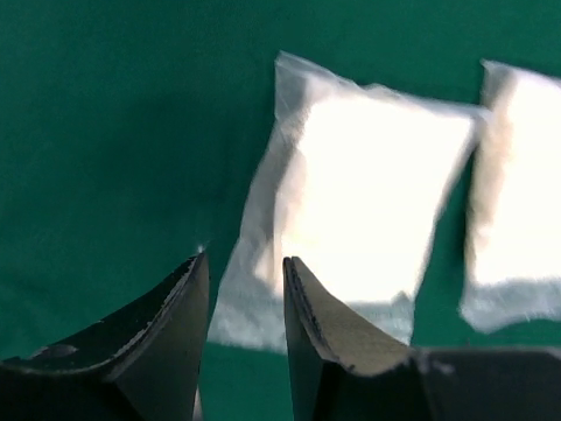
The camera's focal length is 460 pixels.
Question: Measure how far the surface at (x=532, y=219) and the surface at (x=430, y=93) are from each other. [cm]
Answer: Approx. 7.2 cm

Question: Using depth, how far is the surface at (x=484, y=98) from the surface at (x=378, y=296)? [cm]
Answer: Approx. 10.3 cm

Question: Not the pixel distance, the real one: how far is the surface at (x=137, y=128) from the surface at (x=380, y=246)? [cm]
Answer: Approx. 11.3 cm

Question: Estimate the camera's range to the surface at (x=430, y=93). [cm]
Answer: Approx. 20.5 cm

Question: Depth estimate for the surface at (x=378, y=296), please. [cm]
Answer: Approx. 21.5 cm

